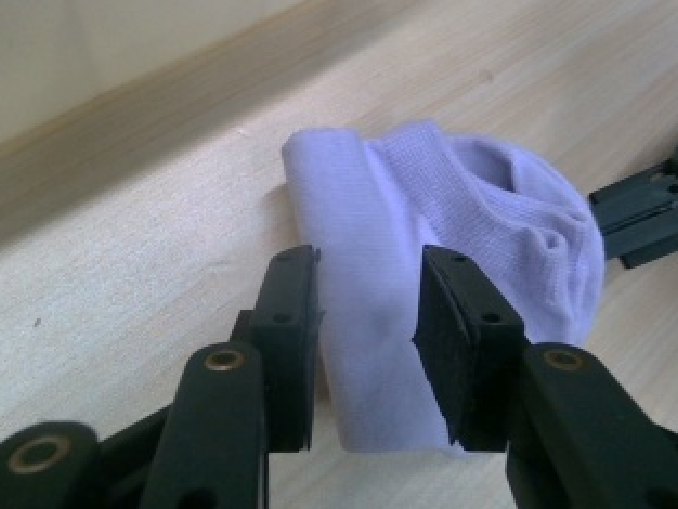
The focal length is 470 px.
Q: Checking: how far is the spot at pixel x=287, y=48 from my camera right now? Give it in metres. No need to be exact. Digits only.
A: 0.16
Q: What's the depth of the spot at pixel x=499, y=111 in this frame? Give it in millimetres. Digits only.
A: 185
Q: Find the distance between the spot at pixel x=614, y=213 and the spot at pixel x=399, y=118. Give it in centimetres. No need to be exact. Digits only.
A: 8
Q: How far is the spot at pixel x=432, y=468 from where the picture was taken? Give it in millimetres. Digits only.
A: 146
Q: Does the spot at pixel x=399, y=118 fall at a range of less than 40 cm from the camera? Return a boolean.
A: true
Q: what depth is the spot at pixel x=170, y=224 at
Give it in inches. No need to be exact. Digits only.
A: 5
